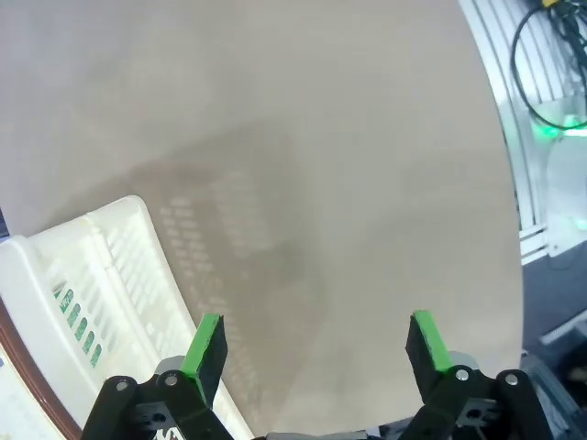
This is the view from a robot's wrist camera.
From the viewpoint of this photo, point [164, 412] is 8.5 centimeters away.
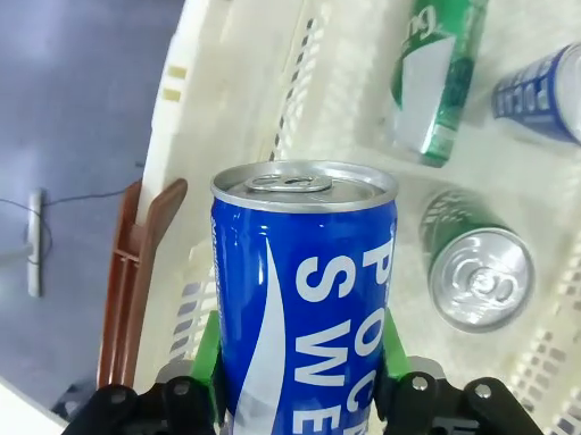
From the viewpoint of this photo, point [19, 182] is 123.8 centimeters away.
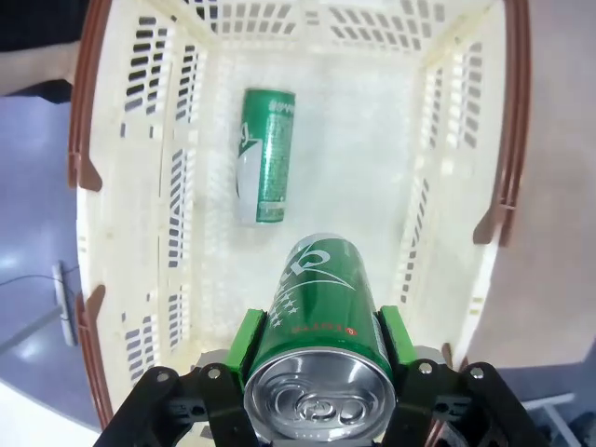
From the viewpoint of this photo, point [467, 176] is 19.5 centimeters away.
